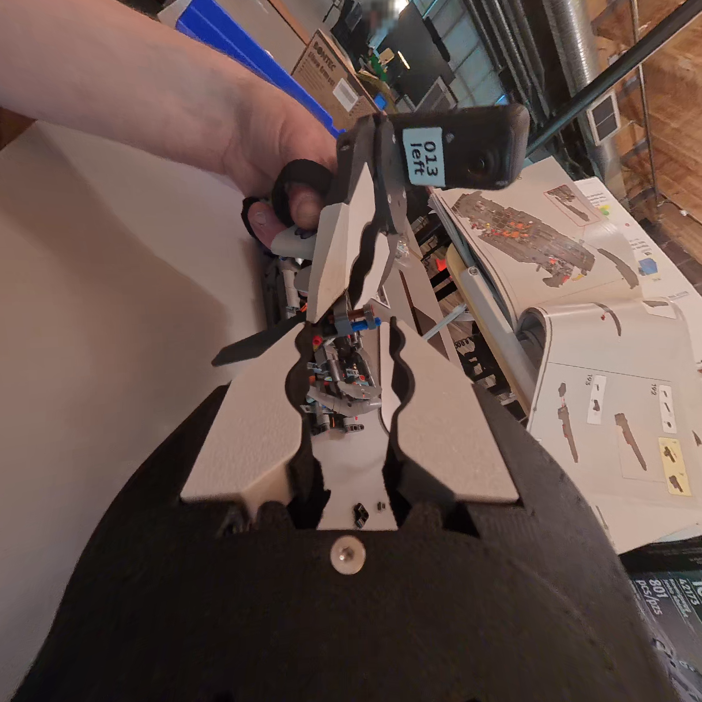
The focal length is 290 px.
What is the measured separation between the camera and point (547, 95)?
4.79 m

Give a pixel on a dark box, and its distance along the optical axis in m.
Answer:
[664,607], 0.339 m

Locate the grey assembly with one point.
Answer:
[357, 319]

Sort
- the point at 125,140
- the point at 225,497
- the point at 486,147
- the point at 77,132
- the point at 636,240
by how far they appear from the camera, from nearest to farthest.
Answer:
the point at 225,497 → the point at 486,147 → the point at 125,140 → the point at 77,132 → the point at 636,240

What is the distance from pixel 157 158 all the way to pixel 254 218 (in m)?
0.23

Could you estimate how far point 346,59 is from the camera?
0.80m

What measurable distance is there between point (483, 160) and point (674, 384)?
36.5 cm

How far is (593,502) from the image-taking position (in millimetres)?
307

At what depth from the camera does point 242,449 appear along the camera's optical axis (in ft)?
0.23

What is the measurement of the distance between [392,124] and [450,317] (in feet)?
0.97

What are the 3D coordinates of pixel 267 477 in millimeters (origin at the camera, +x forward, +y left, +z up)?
(65, 19, -28)

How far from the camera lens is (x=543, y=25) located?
156.39 inches

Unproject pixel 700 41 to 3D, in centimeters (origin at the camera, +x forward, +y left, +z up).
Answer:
(320.9, -380.6, 337.2)

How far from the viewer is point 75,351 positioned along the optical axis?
0.20m

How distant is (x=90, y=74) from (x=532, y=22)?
6.40m

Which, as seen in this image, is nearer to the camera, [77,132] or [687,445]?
[77,132]

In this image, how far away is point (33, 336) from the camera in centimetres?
18.5

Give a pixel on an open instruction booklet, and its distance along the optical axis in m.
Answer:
(569, 265), 0.380 m

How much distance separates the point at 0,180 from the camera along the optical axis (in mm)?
214
